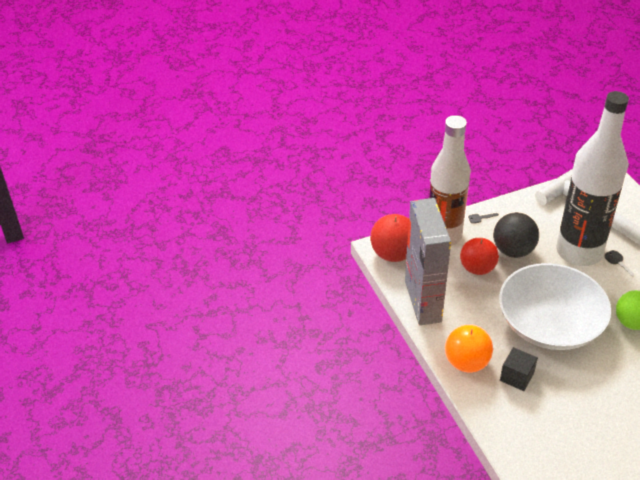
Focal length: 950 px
distance from camera to the bottle at (595, 188) (m): 1.4
depth of the box at (427, 261) (m): 1.3
the key at (617, 259) observed depth (m): 1.5
sensor-to-bowl at (554, 306) distance (m): 1.4
the bottle at (595, 188) ↔ the bowl at (554, 306) distance (m): 0.2
the point at (379, 184) observed depth (m): 2.6
viewer distance to the point at (546, 308) (m): 1.4
distance from camera to the point at (392, 233) (m): 1.5
